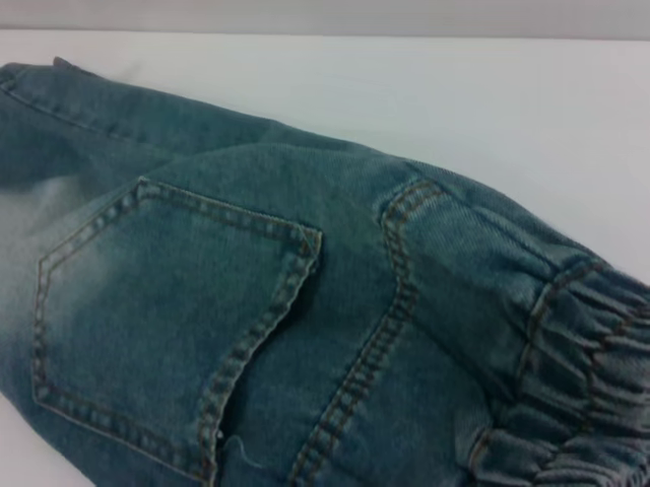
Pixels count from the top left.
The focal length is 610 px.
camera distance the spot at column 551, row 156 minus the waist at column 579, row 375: 0.100 m.
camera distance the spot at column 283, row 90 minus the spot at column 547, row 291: 0.185 m.
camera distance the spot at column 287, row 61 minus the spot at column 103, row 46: -0.091 m.
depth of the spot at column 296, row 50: 0.394 m.
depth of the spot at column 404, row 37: 0.364 m.
